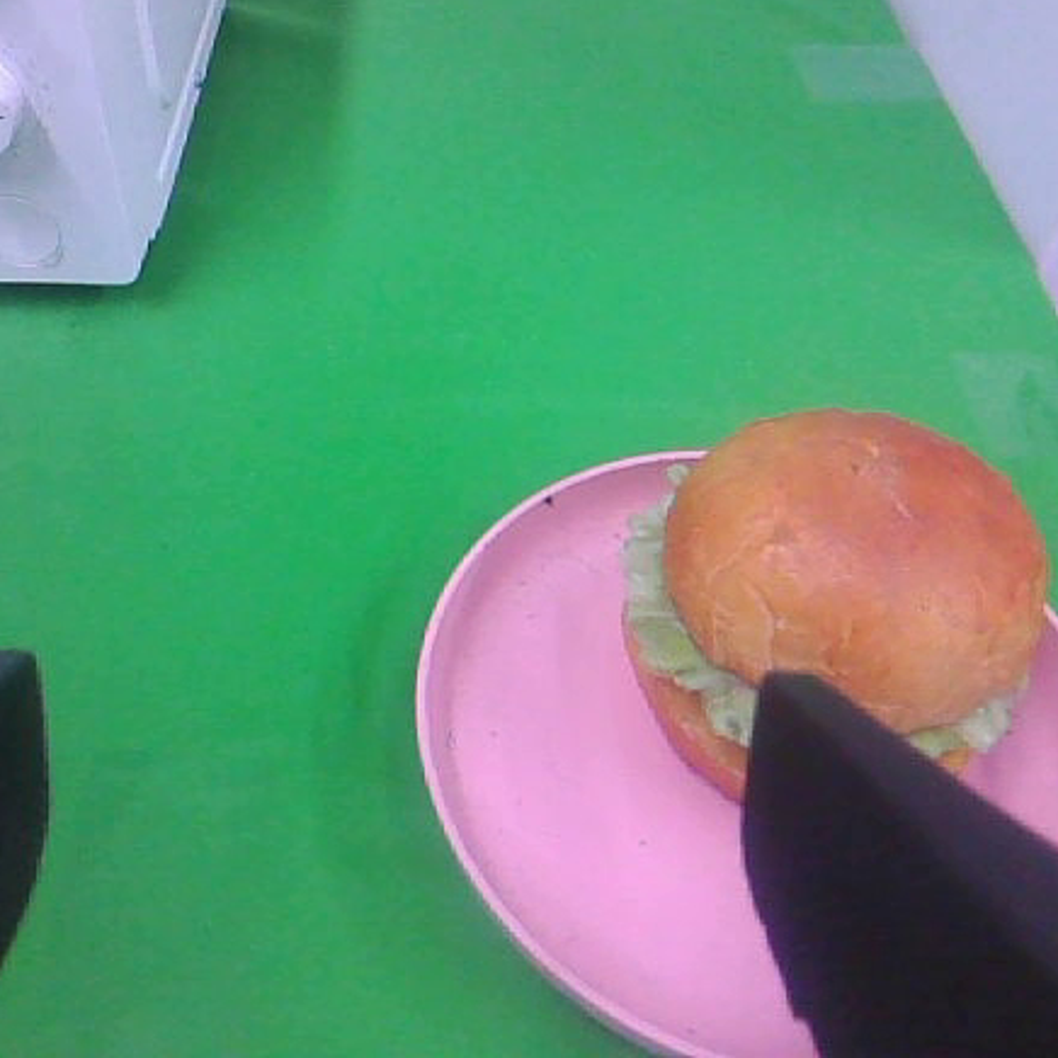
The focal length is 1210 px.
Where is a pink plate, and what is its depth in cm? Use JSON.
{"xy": [552, 792], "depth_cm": 36.5}
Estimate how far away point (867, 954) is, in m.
0.097
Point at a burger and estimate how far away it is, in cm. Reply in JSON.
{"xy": [835, 581], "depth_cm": 28.7}
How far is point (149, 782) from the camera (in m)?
0.373
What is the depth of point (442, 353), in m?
0.503
